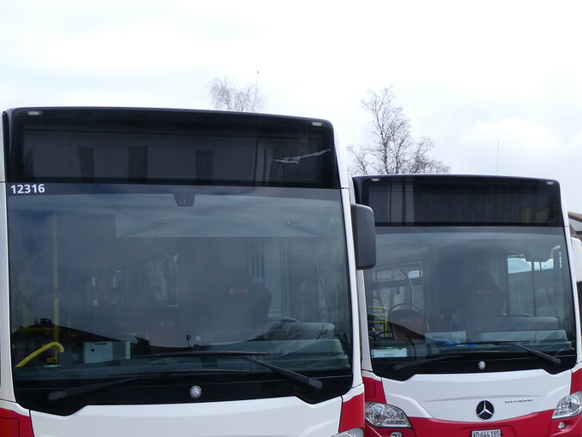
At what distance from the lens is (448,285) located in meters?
10.1

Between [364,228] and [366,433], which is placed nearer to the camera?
[364,228]

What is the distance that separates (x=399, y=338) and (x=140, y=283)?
3.89 metres

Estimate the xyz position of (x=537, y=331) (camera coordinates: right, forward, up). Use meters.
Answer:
(2.41, 10.18, -1.10)

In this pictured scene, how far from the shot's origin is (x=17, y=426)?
6224mm

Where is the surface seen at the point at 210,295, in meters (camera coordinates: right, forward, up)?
(-0.51, 6.70, -0.49)

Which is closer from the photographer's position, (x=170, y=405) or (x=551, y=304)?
(x=170, y=405)

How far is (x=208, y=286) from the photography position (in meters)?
6.70

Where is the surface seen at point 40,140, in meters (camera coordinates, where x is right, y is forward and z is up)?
(-1.59, 6.70, 0.49)

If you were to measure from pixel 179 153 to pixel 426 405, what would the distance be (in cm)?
395

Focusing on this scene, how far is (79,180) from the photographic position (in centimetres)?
670

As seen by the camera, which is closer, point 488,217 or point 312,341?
point 312,341

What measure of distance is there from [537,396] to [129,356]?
16.0ft

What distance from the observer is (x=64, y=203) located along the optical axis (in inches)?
261

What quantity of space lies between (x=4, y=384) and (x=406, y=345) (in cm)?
450

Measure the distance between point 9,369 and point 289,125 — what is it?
2513mm

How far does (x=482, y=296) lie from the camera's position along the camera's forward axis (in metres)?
10.2

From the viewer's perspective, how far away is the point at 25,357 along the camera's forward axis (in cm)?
631

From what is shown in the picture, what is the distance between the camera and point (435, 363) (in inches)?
384

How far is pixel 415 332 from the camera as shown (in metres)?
9.88

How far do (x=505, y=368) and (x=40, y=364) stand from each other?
506 centimetres
